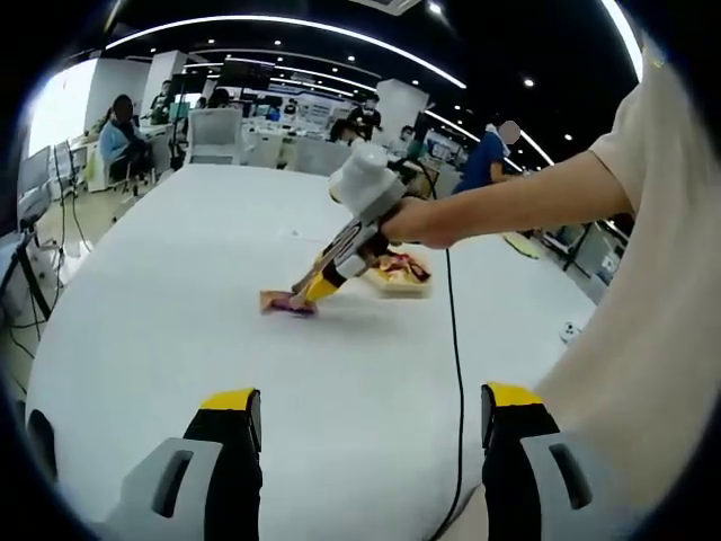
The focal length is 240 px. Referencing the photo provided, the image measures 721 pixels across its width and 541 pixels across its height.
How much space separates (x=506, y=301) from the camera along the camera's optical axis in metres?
0.597

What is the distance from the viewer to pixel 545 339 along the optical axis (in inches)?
19.90

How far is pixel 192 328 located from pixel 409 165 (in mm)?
3284

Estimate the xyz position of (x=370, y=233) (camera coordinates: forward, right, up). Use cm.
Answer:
(25.8, 0.4, 4.9)

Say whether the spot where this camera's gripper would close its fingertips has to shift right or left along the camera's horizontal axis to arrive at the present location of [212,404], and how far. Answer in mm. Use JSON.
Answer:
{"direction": "left", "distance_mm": 64}

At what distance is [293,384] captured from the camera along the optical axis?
249 millimetres

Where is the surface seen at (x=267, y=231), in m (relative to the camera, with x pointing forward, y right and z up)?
(0.491, -0.218, 0.104)

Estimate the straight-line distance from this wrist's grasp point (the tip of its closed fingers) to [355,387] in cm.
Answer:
17.1

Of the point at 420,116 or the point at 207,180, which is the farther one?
the point at 420,116

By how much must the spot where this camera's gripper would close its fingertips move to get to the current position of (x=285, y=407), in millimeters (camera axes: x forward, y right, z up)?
(98, -85, -89)

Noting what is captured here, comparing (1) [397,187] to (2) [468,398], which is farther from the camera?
(2) [468,398]

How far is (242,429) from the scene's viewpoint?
6.5cm

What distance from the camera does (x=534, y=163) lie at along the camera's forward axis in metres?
4.130

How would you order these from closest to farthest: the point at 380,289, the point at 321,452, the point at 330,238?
the point at 321,452 < the point at 380,289 < the point at 330,238

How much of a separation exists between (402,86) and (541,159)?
3.637 m

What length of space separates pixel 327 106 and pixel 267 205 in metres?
5.518

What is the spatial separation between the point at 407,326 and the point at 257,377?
9.88 inches

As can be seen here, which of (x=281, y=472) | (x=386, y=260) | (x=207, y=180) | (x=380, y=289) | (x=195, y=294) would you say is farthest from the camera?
(x=207, y=180)

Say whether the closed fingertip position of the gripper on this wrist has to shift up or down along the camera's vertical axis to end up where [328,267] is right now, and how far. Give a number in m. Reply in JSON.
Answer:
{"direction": "up", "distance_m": 0.064}

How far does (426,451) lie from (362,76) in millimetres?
6276

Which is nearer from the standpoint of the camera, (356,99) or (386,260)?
(386,260)

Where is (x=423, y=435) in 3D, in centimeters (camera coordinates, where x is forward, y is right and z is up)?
(23.9, 6.9, -19.0)

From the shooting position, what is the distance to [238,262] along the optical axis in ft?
1.257

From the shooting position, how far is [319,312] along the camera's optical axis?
14.04 inches

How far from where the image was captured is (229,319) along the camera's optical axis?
286mm

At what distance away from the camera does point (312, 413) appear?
228 mm

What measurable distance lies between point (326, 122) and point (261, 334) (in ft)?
19.469
